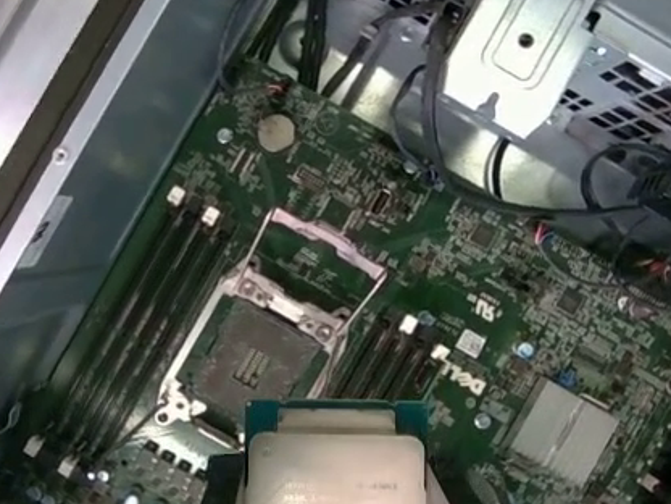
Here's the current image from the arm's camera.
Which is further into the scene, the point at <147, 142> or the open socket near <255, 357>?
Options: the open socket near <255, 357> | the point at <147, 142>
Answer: the open socket near <255, 357>
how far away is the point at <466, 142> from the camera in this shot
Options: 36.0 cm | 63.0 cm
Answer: 36.0 cm
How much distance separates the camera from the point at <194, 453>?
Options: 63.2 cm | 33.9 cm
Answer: 33.9 cm
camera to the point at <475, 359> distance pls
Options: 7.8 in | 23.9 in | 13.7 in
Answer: 13.7 in
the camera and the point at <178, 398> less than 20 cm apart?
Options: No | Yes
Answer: No
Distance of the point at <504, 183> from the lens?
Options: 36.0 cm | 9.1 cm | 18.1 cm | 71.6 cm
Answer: 36.0 cm
